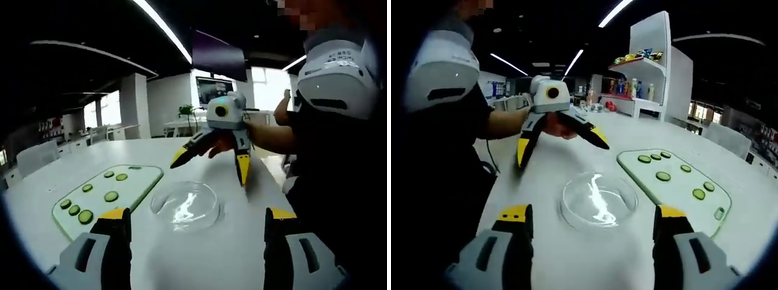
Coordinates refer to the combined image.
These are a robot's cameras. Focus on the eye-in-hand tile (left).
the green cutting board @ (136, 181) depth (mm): 264
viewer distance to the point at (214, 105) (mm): 247
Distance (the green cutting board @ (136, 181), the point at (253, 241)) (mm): 260
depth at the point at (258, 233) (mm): 122
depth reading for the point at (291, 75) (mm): 3495
